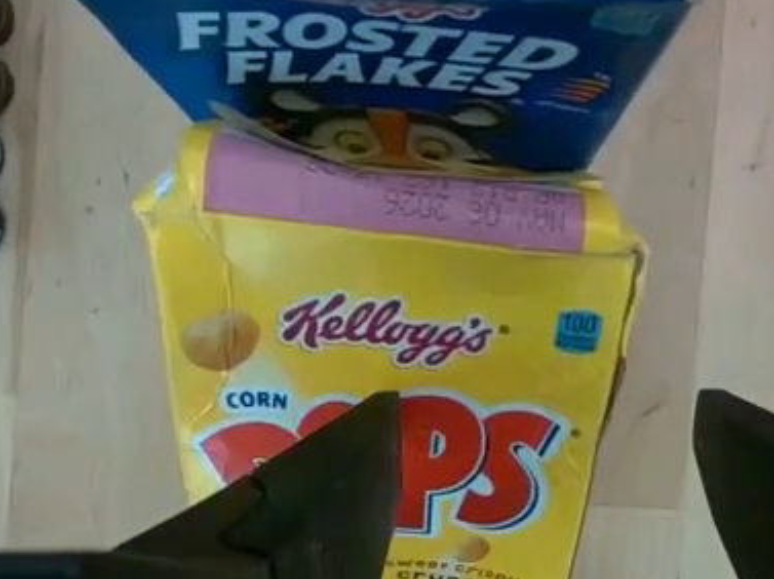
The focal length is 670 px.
The gripper should point straight at the yellow box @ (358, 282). How far must it move in each in-plane direction? I need it in millimetres. Use signs: + is right and down.
(-29, -23)
